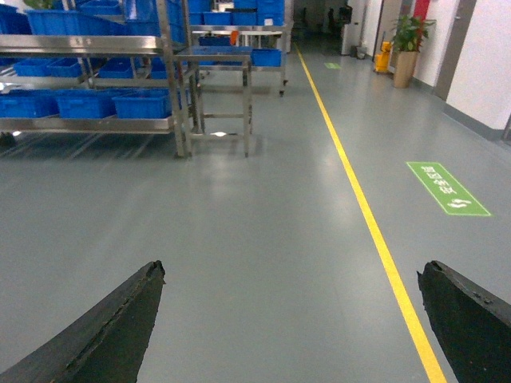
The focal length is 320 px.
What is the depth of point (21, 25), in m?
2.137
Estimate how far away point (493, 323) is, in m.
0.075
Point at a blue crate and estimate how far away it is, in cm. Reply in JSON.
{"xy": [140, 104], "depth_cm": 225.3}
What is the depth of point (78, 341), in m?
0.066
